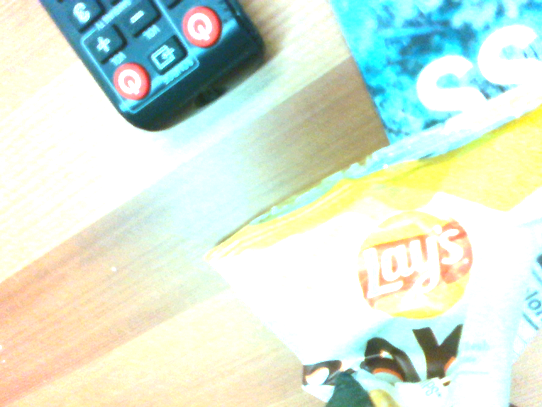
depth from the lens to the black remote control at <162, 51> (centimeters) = 12.8
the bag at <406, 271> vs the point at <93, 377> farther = point at <93, 377>
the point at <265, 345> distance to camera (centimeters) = 17.0
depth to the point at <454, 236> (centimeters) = 11.6
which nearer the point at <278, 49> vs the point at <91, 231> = point at <278, 49>
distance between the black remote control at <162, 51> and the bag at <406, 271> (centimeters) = 8.0
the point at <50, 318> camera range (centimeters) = 18.2
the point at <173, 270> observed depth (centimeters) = 16.9
